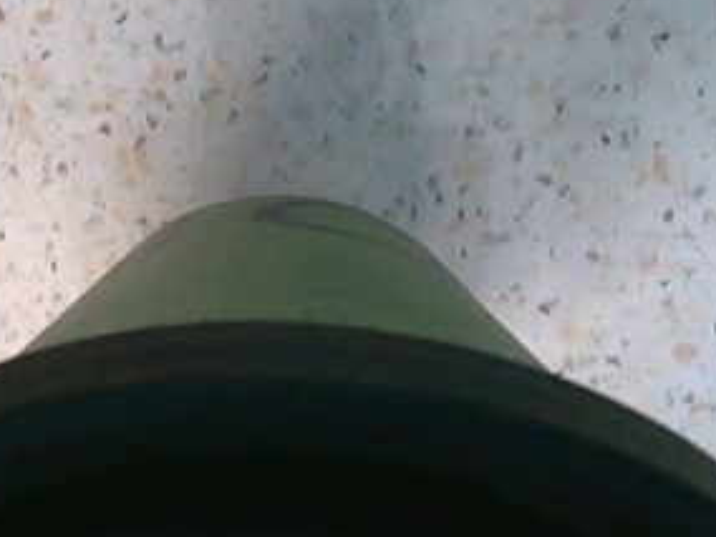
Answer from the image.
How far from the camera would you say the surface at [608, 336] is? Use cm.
It's about 19.5 cm away.

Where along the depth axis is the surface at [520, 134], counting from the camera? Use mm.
The depth is 184 mm.

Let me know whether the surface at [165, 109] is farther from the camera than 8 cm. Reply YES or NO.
YES

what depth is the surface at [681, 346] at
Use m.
The depth is 0.196 m.

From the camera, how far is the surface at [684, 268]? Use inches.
Around 7.6 in.

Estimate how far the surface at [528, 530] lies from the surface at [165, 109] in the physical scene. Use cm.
I'd say 13.6 cm.

